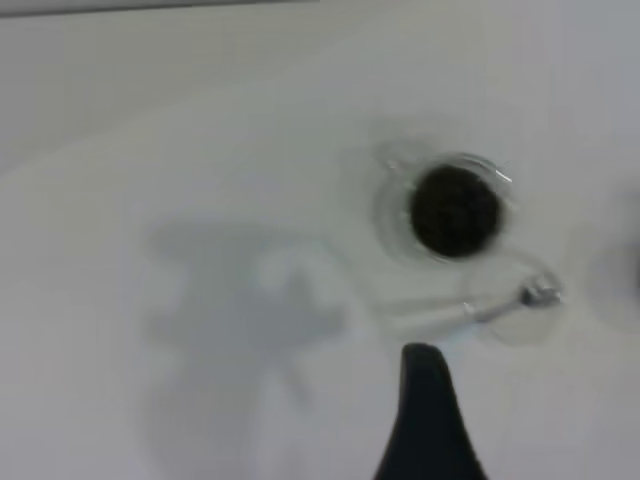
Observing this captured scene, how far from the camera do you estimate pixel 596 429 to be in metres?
0.557

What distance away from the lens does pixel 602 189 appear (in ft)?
1.879

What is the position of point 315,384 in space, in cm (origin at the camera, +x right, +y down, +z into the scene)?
(-1.0, 12.1, 53.9)

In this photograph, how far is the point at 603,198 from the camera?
1.876ft

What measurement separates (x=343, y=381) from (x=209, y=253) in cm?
16.4

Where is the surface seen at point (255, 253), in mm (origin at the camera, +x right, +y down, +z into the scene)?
(-63, 6, 542)

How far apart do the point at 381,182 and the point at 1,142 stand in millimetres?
331

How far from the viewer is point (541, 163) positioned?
1.869ft

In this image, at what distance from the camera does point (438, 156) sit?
22.06 inches

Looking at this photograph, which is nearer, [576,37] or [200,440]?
[200,440]

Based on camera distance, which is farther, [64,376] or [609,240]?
[609,240]

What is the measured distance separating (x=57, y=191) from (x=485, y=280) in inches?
15.12

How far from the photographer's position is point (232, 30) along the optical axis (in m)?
0.553

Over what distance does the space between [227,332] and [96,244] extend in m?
0.136

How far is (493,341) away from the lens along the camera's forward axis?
55.4 cm

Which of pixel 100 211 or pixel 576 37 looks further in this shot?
pixel 576 37

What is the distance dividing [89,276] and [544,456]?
430 mm

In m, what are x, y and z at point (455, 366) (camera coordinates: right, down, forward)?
(0.115, 0.107, 0.550)

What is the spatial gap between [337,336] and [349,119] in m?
0.196

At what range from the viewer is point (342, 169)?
55.3cm

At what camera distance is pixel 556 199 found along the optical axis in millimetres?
569
